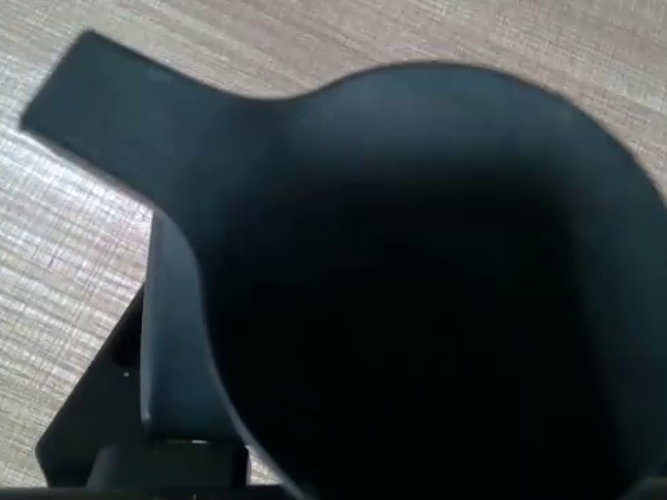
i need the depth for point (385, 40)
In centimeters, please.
Approximately 18.5 centimeters.

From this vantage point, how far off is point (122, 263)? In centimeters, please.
It's roughly 15.3 centimeters from the lens.

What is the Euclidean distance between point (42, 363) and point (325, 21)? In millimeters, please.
About 164 millimeters.

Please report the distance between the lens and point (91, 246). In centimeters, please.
Approximately 15.2 centimeters.

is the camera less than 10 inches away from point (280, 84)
yes

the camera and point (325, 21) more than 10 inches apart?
no

